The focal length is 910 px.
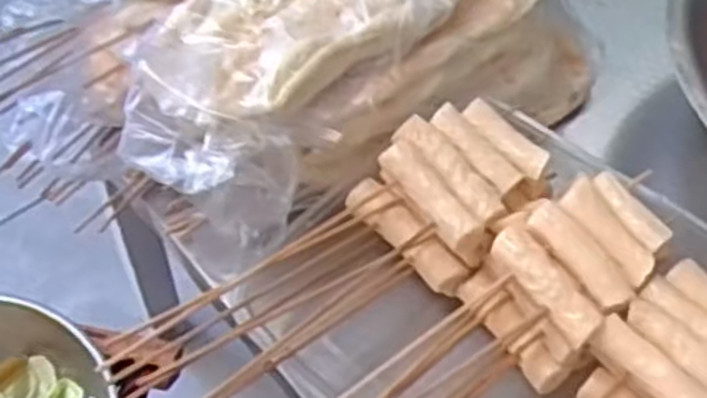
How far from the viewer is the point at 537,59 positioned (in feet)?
2.101

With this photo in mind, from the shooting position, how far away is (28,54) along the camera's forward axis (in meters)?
0.595

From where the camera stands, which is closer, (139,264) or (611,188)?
(611,188)

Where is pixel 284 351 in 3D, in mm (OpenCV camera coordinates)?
(-36, 80, 482)

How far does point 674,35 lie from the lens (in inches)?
23.45

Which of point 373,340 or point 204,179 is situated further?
point 373,340

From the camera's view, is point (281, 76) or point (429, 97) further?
point (429, 97)

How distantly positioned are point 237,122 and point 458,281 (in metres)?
0.156

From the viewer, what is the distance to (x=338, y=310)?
517 millimetres

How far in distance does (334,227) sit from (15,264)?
0.706 metres

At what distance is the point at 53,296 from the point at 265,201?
0.703 meters

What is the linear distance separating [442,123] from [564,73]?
16.1 centimetres

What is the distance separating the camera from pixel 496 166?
0.529m

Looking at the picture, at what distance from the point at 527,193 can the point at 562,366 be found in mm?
103

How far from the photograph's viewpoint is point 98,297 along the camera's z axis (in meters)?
1.189

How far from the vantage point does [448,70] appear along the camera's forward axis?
58.8 centimetres

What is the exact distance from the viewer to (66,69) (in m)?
0.581

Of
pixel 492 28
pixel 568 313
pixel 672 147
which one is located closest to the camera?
pixel 568 313

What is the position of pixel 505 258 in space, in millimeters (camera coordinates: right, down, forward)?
(82, 32, 490)

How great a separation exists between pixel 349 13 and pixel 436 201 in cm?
13.1

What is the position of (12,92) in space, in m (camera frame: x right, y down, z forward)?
(-0.215, -0.067, 0.575)

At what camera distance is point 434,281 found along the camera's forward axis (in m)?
0.528

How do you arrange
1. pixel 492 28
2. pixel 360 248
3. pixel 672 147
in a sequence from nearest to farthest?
pixel 360 248, pixel 492 28, pixel 672 147
